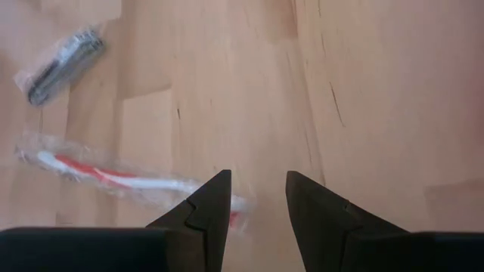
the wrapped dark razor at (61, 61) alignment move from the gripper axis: 15.3 cm left and 4.5 cm up.
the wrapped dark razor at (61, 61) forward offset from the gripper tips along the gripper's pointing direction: 10.7 cm.
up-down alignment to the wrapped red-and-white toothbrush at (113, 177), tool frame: 2.6 cm down.
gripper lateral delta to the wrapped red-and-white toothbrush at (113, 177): 9.4 cm left.
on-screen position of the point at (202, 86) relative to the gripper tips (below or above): Above.
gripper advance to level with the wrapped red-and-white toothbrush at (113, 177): 4.6 cm.
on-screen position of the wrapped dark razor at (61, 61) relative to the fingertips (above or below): Above.
